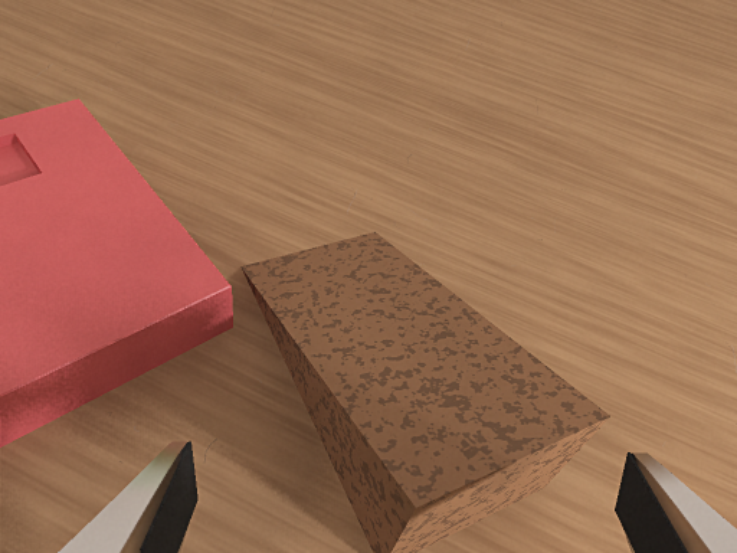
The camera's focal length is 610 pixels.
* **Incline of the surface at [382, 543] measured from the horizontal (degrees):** 90
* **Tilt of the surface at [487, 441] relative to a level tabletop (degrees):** 22
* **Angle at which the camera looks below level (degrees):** 49
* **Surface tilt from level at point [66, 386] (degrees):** 90
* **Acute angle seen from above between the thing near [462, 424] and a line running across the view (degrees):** 64
